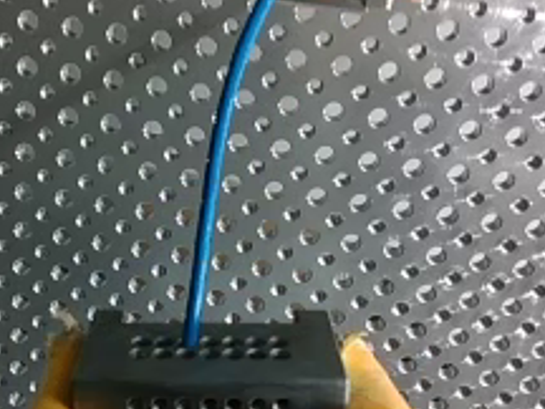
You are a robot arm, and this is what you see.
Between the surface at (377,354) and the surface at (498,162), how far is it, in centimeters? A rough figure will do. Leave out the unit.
11
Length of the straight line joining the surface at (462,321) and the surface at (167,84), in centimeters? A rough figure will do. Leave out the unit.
18
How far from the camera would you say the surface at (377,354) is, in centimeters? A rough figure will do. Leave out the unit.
39
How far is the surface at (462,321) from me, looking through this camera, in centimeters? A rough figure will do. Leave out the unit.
38
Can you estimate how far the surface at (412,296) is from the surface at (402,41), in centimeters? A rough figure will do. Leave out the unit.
12
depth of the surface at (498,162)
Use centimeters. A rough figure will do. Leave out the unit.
35
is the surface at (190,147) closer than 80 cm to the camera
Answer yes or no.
yes
